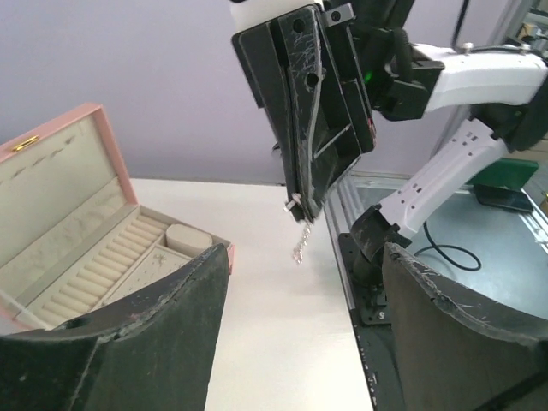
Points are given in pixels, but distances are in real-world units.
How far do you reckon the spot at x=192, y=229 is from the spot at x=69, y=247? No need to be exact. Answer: About 0.16 meters, straight-line.
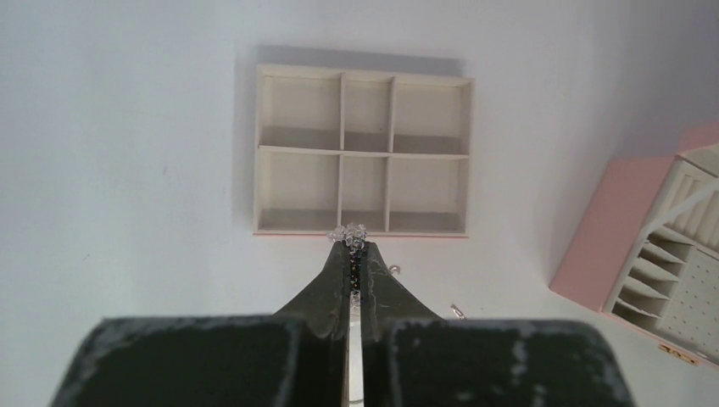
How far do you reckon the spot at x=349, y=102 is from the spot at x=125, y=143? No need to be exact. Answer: About 0.23 meters, straight-line.
